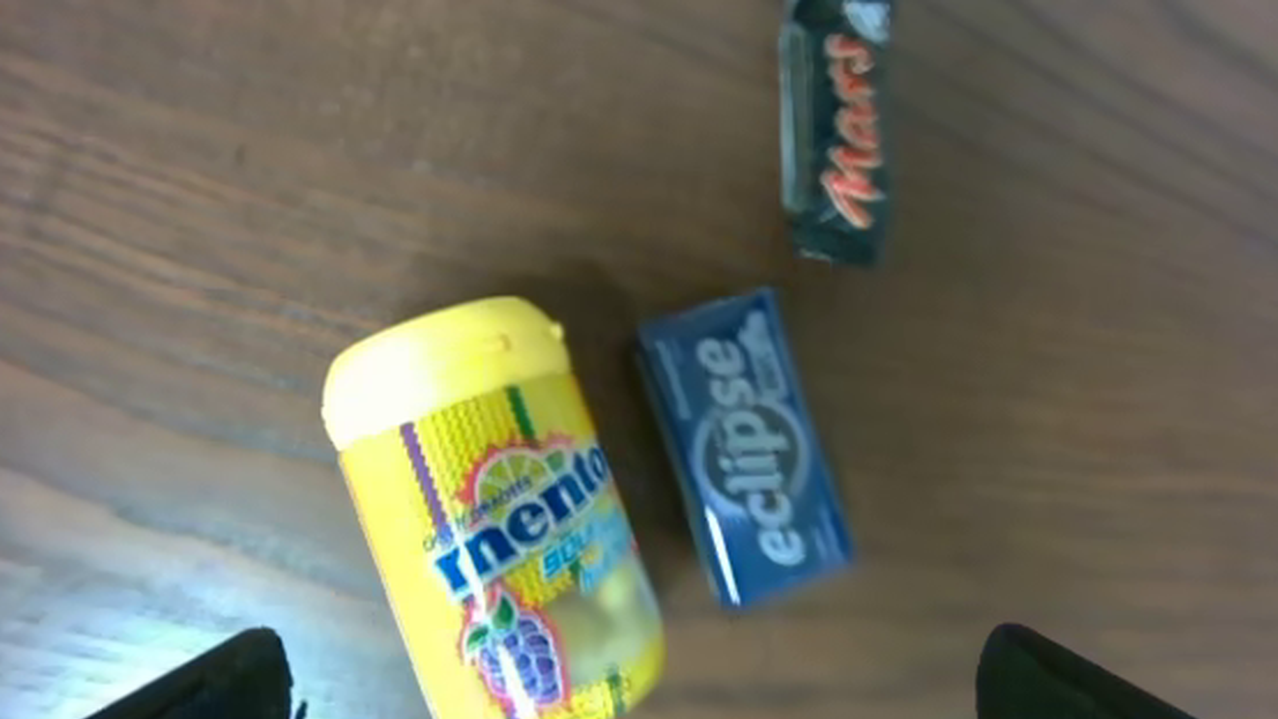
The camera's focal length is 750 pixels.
(1) Could you tell me the width of the blue Eclipse pack near (773, 535)?
Solution: Roughly 1.5 inches.
(2) How long do you think the blue Eclipse pack near (773, 535) is?
Solution: That's around 3.0 inches.
(3) Along the viewing direction, how far away is the dark packet near (833, 33)?
Solution: That's 8.1 inches.
(4) Which has more distance from the camera: the bottle or the blue Eclipse pack near (773, 535)?
Solution: the blue Eclipse pack
